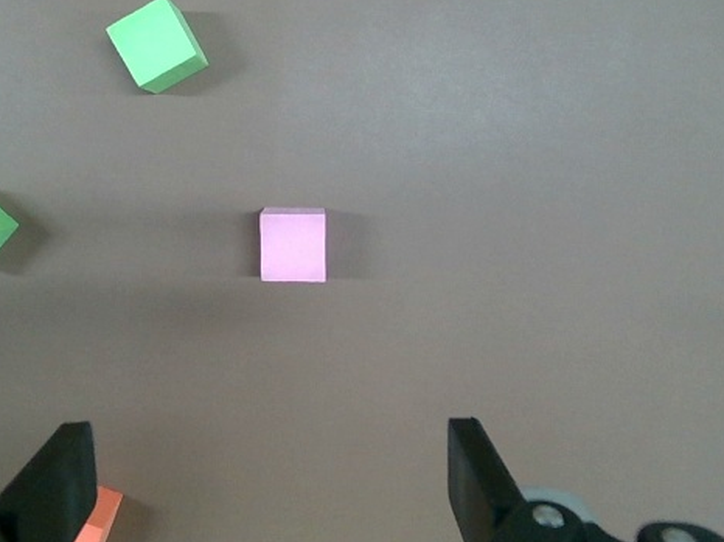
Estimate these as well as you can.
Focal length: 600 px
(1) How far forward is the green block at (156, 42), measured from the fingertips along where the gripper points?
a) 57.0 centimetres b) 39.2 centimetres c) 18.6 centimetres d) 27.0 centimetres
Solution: b
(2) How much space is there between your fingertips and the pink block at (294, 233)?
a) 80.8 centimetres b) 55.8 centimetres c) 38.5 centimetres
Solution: c
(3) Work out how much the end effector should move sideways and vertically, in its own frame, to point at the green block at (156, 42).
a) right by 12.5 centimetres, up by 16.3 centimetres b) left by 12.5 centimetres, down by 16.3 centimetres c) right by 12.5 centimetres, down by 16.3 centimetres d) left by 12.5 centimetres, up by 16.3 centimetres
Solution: d
